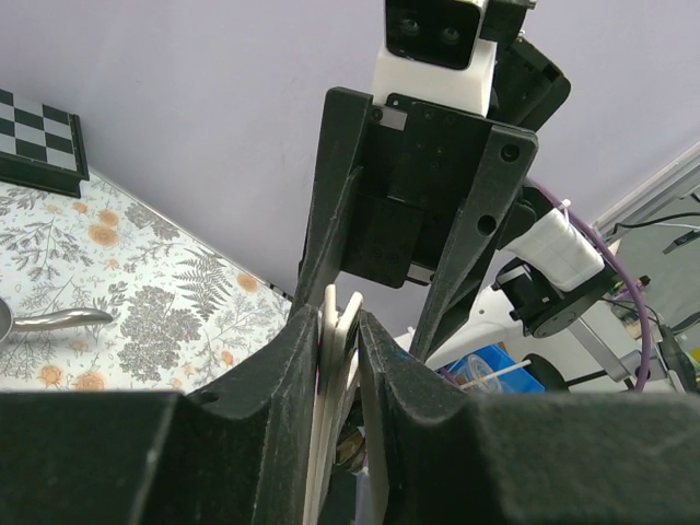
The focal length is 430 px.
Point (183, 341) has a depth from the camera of 0.58 metres.
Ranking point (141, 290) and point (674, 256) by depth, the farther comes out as point (674, 256).
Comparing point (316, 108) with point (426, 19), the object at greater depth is point (316, 108).
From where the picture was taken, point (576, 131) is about 0.66 metres away.
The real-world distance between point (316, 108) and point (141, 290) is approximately 0.37 metres.
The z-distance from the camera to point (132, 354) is 0.52 metres.
